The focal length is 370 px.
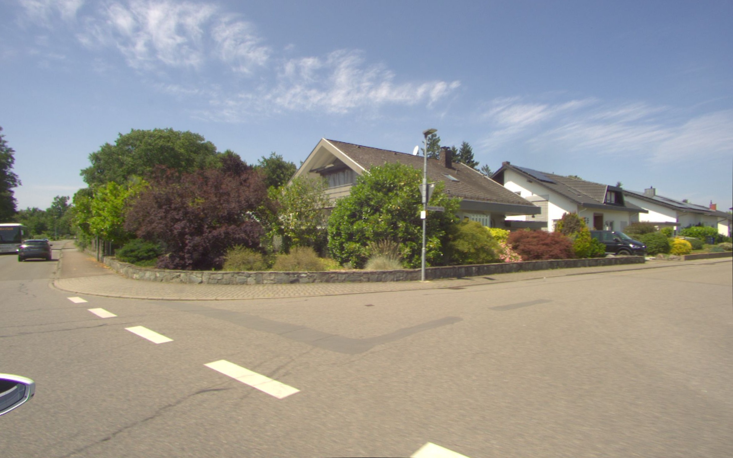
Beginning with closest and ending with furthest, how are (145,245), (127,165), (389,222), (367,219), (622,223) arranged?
(389,222) < (367,219) < (145,245) < (622,223) < (127,165)

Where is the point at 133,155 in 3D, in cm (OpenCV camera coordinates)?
(-4733, -1581, 7610)

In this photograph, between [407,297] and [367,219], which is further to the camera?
[367,219]

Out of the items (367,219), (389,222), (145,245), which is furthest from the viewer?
(145,245)

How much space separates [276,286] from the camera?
38.8 feet

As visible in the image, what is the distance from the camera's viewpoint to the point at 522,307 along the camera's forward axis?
8.04m

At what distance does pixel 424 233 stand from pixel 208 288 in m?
8.37

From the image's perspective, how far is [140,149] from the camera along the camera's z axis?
76374 millimetres

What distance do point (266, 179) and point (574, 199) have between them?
88.0ft

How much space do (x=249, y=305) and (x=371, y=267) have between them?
644cm

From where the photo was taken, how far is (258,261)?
575 inches

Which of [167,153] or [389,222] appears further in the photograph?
[167,153]

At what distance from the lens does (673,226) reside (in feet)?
135

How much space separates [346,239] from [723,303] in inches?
481

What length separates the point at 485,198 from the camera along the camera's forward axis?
77.7 ft

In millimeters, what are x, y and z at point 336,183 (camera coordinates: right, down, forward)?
(-2037, -3418, 25257)

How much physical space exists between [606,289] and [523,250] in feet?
26.0

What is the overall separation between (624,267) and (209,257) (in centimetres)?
2008

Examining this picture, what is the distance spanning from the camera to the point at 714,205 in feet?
204

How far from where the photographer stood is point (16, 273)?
56.3 feet

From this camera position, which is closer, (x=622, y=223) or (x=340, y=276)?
(x=340, y=276)

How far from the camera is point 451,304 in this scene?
8.44m

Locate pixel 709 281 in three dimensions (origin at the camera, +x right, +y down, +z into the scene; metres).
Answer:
(12.51, 1.59, 13.69)
